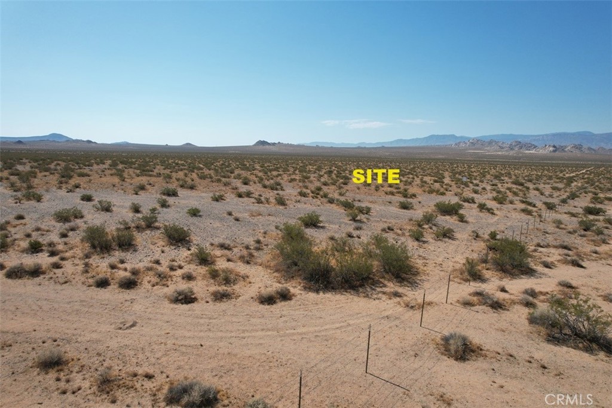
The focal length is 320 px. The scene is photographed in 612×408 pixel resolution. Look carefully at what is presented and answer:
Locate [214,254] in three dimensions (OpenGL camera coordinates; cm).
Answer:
(-356, -197, -1249)

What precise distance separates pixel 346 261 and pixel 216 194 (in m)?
18.3

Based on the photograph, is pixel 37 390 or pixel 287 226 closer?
pixel 37 390

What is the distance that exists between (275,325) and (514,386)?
4958 mm

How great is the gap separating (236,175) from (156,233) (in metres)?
25.2

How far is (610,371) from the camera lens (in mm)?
6379

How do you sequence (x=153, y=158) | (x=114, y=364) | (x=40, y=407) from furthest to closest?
(x=153, y=158), (x=114, y=364), (x=40, y=407)

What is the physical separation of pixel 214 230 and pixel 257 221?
2892 millimetres

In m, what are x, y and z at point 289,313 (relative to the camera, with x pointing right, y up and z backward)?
(-0.43, -2.86, -8.41)

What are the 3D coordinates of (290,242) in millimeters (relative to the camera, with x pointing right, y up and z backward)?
(-612, -1537, -12953)

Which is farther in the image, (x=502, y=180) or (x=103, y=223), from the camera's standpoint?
(x=502, y=180)

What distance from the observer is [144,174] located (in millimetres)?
37719

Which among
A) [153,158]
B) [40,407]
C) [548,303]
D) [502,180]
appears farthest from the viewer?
[153,158]

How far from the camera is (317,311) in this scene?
8547 mm

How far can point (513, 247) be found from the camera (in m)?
12.3

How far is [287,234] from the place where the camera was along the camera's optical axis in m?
14.6

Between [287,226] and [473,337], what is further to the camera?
[287,226]

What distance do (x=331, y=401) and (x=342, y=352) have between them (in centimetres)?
136

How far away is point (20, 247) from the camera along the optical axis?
39.9ft

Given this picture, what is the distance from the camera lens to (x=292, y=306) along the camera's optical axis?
8.77m

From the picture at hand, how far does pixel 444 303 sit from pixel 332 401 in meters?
5.02

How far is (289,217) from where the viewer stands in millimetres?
19828

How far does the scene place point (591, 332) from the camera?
729 centimetres
